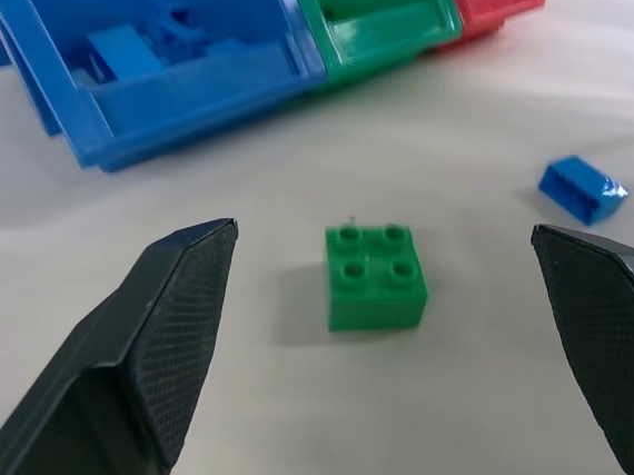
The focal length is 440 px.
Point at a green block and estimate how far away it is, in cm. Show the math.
Pixel: (375, 276)
Opposite edges: (375, 227), (379, 329)
Apparent size = √((379 − 375)² + (329 − 227)²) = 102 px
Physical size ≈ 3.5 cm
Distance from the camera = focal length × physical size / apparent size = 440 × 3.5 / 102 = 15.1 cm
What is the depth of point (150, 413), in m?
0.06
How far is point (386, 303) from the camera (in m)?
0.14
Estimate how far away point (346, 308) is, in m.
0.14
